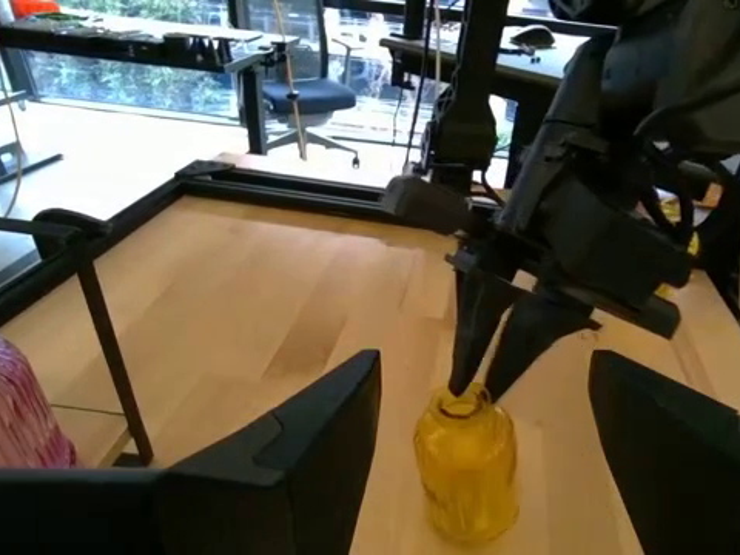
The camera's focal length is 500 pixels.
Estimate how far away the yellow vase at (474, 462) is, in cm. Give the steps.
Real size ≈ 5.7 cm
Edges: (420, 472), (516, 456)
Size in the image = √((516 - 420)² + (472 - 456)²) = 97 px
Depth = focal length × real size / size in the image = 500 × 5.7 / 97 = 29.4 cm
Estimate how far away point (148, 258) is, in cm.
54.4
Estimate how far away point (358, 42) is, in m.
2.99
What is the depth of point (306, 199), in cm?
67.2
